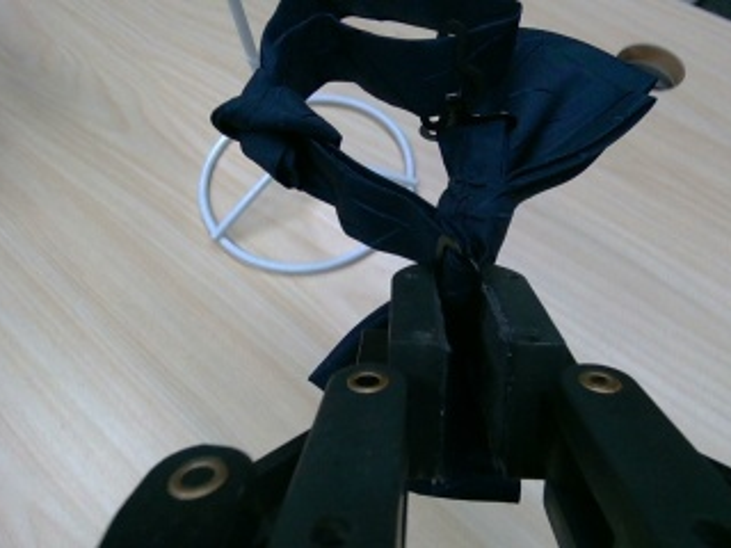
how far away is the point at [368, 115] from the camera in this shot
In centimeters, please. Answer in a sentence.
The z-distance from the camera to the point at [368, 115] is 34.1 centimeters.
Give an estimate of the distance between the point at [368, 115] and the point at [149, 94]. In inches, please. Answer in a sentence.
Measured in 3D, the distance from the point at [368, 115] to the point at [149, 94] is 6.3 inches.
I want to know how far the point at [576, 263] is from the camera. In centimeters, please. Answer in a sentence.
The point at [576, 263] lies at roughly 27.8 centimeters from the camera.
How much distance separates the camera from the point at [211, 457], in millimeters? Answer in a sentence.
In camera coordinates, the point at [211, 457] has a depth of 63 millimeters.
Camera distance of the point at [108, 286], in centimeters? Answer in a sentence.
The distance between the lens and the point at [108, 286] is 29.8 centimeters.
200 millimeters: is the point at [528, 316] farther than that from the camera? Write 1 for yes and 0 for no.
0
